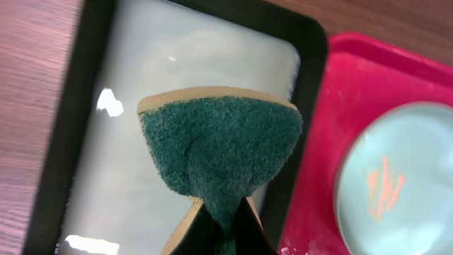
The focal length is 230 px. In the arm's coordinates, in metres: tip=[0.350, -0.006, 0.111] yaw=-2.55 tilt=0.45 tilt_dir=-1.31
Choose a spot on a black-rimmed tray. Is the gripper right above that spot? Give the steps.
Black-rimmed tray: at (121, 78)
Going straight down, the gripper lands at: (224, 209)
Error right in the picture: about -0.075 m
Error up in the picture: about 0.073 m
Picture right, in the arm's axes = (cos(yaw), sin(yaw)) = (cos(-2.55), sin(-2.55)) = (-0.830, -0.558)
Picture up, in the arm's axes = (-sin(yaw), cos(yaw)) = (0.558, -0.830)
Move = error right * picture right + error up * picture up = -0.075 * (-0.830, -0.558) + 0.073 * (0.558, -0.830) = (0.103, -0.019) m
Target = tip + move = (0.350, -0.006) + (0.103, -0.019) = (0.453, -0.025) m
Length of the move = sqrt(0.103^2 + (-0.019)^2) = 0.105 m
Lined up (within 0.02 m)? 0.105 >= 0.02, so no
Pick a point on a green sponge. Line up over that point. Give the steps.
Green sponge: at (220, 142)
Going straight down, the gripper lands at: (224, 209)
Error right in the picture: about -0.003 m
Error up in the picture: about 0.028 m
Picture right, in the arm's axes = (cos(yaw), sin(yaw)) = (cos(-2.55), sin(-2.55)) = (-0.830, -0.558)
Picture up, in the arm's axes = (-sin(yaw), cos(yaw)) = (0.558, -0.830)
Move = error right * picture right + error up * picture up = -0.003 * (-0.830, -0.558) + 0.028 * (0.558, -0.830) = (0.018, -0.022) m
Target = tip + move = (0.350, -0.006) + (0.018, -0.022) = (0.368, -0.028) m
Length of the move = sqrt(0.018^2 + (-0.022)^2) = 0.028 m
Lined up before moving (within 0.02 m)? 0.028 >= 0.02, so no
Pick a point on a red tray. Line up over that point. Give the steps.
Red tray: at (333, 99)
Going straight down, the gripper lands at: (224, 209)
Error right in the picture: about 0.129 m
Error up in the picture: about 0.059 m
Picture right, in the arm's axes = (cos(yaw), sin(yaw)) = (cos(-2.55), sin(-2.55)) = (-0.830, -0.558)
Picture up, in the arm's axes = (-sin(yaw), cos(yaw)) = (0.558, -0.830)
Move = error right * picture right + error up * picture up = 0.129 * (-0.830, -0.558) + 0.059 * (0.558, -0.830) = (-0.074, -0.121) m
Target = tip + move = (0.350, -0.006) + (-0.074, -0.121) = (0.276, -0.127) m
Length of the move = sqrt((-0.074)^2 + (-0.121)^2) = 0.142 m
Lined up before moving (within 0.02 m)? 0.142 >= 0.02, so no
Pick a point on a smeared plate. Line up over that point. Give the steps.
Smeared plate: at (396, 176)
Going straight down, the gripper lands at: (224, 209)
Error right in the picture: about 0.208 m
Error up in the picture: about -0.023 m, after correcting for the viewing angle (in raw pixels, the point is above the landing spot)
Picture right, in the arm's axes = (cos(yaw), sin(yaw)) = (cos(-2.55), sin(-2.55)) = (-0.830, -0.558)
Picture up, in the arm's axes = (-sin(yaw), cos(yaw)) = (0.558, -0.830)
Move = error right * picture right + error up * picture up = 0.208 * (-0.830, -0.558) + (-0.023) * (0.558, -0.830) = (-0.185, -0.097) m
Target = tip + move = (0.350, -0.006) + (-0.185, -0.097) = (0.165, -0.103) m
Length of the move = sqrt((-0.185)^2 + (-0.097)^2) = 0.209 m
Lined up before moving (within 0.02 m)? 0.209 >= 0.02, so no
